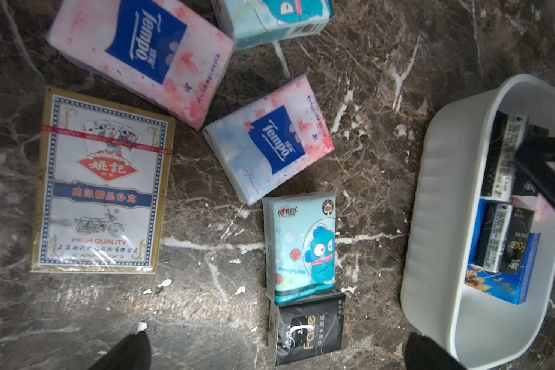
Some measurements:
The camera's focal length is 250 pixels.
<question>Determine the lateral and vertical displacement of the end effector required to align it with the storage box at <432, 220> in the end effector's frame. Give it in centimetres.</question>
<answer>Right by 13.6 centimetres / down by 2.7 centimetres</answer>
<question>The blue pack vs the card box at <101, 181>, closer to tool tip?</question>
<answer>The card box</answer>
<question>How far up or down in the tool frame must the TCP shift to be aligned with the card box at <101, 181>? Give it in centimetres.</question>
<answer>Up by 3.7 centimetres</answer>
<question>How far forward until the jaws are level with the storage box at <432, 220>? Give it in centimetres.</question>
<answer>13.7 centimetres</answer>
